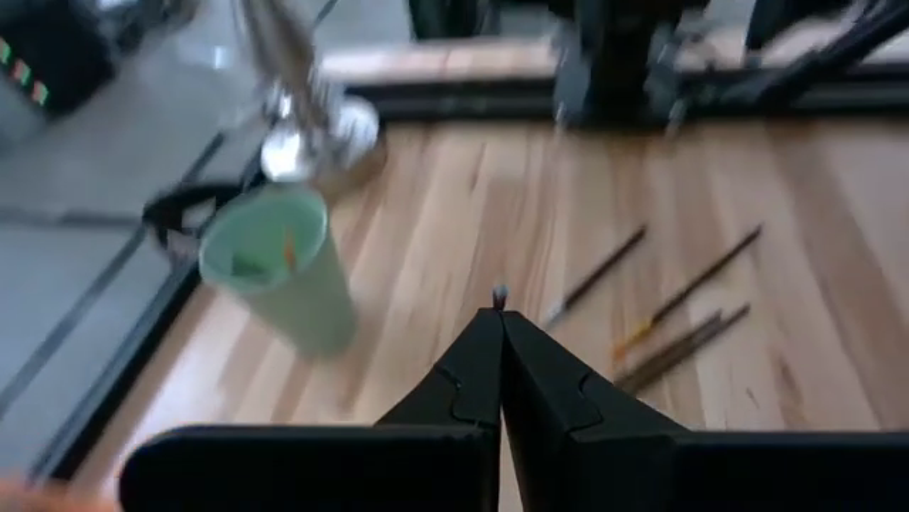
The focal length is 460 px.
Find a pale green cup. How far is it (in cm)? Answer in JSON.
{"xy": [298, 297], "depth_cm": 28.1}
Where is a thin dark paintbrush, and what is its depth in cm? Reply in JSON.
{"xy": [560, 310], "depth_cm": 34.1}
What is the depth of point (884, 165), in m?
0.384
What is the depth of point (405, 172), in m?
0.475
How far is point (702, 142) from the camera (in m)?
0.436
